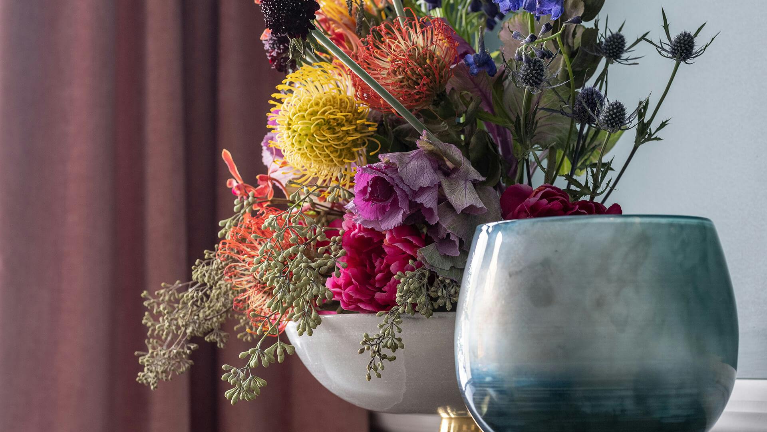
**Before the grasp: does the yellow pincushion protea at (320, 125) fit within a 7.8 inches grip aperture?**
yes

**Width of the seeded eucalyptus sprig at (291, 279) please. I need it in inches.**
2.4 inches

**Camera distance of the white marble bowl at (399, 377)? I need it in inches.**
24.5 inches

